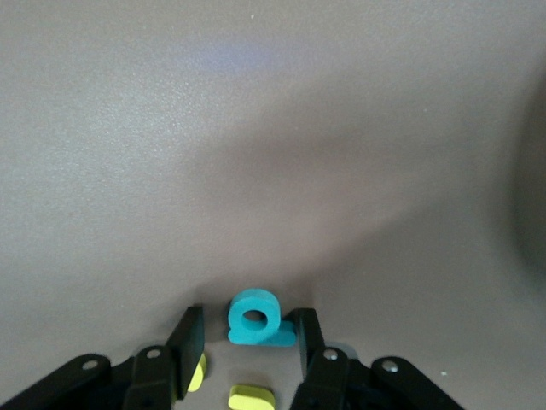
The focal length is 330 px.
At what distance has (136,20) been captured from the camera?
0.131 metres

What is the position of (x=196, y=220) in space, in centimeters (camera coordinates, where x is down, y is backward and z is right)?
(0.6, -14.8, -3.5)

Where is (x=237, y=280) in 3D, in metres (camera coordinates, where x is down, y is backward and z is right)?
(0.034, -0.153, -0.017)

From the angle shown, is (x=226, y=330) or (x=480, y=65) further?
(x=226, y=330)

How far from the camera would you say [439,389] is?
0.317ft

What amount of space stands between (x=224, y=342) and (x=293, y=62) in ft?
0.432

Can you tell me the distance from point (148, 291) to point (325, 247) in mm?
85

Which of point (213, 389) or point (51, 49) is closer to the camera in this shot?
point (51, 49)

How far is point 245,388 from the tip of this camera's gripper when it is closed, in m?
0.031

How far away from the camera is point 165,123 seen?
5.48 inches

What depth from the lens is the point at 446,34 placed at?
13.2 centimetres

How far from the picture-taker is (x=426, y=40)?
0.436ft

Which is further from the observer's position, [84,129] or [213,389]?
[213,389]

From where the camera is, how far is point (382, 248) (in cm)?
15.1

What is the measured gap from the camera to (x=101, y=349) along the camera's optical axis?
16.1 cm

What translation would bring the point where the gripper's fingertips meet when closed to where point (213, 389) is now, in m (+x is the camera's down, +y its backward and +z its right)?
(0.033, -0.002, -0.020)

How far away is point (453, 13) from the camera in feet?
0.429

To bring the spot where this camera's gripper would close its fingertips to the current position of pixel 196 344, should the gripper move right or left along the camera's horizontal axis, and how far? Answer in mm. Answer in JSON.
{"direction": "left", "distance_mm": 24}

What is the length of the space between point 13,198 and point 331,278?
0.148 meters

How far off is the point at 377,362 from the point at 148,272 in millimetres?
105

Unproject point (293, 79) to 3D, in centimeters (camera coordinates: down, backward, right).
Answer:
(-5.2, -13.6, 0.8)

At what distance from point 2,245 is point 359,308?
168 mm

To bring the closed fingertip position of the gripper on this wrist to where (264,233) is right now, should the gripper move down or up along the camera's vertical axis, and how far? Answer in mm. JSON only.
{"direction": "up", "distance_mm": 47}

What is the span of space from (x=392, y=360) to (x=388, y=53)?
0.116m

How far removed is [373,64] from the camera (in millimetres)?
135
